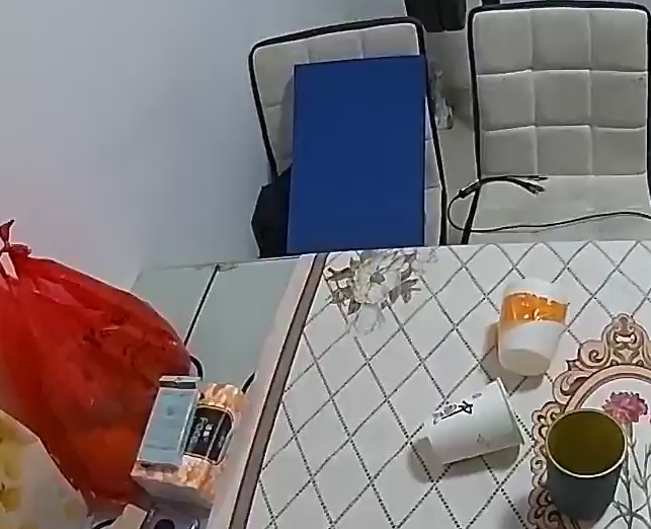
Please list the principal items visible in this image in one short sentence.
The image shows three cups, a patterned tablecloth, two chairs, a blue panel, a red bag and some small boxes.
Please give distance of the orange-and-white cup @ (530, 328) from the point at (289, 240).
30.8 inches.
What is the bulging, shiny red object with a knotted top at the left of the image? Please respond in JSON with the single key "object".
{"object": "plastic bag"}
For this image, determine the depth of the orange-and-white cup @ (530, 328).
25.6 inches.
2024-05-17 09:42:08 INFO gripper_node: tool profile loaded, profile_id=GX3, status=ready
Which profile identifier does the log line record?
GX3
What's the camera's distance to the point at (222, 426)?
27.3 inches.
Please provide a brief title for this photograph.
Cups on a Patterned Tablecloth
